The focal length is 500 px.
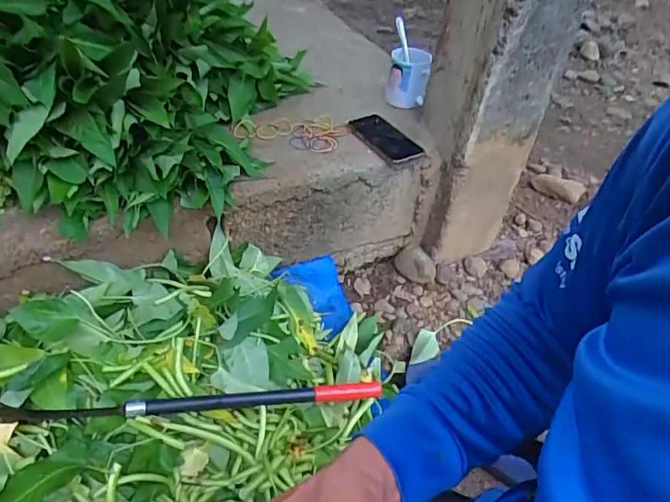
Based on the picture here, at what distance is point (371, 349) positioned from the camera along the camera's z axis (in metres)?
0.91

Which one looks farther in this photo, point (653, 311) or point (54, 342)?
point (54, 342)

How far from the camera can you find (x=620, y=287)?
0.823ft

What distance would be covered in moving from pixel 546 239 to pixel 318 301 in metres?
0.58

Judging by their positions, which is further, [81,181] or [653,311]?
[81,181]

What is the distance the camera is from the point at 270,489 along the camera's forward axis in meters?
0.70

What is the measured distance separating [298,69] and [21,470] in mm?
862

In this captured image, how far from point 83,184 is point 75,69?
0.16 metres

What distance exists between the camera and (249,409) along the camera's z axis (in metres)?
0.74

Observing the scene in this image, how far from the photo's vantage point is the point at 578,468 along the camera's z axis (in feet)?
0.82

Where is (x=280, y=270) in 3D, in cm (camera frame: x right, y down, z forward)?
(-10.9, 3.9, 99.0)

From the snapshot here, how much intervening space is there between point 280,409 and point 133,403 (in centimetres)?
22.3

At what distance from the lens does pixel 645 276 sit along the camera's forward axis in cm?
23.7

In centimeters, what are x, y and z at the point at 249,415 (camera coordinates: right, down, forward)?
(-12.9, 24.7, 74.4)

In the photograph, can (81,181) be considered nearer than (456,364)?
No

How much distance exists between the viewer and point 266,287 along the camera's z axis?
2.884 feet

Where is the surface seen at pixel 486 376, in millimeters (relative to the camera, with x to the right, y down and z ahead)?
(116, 97, 396)

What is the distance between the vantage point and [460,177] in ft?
3.16

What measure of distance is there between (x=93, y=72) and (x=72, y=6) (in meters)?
0.13

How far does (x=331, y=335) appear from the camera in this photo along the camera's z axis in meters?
0.96

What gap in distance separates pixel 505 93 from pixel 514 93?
23 millimetres

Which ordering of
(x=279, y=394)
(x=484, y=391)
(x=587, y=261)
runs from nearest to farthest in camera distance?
(x=587, y=261) → (x=484, y=391) → (x=279, y=394)

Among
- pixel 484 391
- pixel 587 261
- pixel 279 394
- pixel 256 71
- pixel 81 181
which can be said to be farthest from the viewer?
pixel 256 71
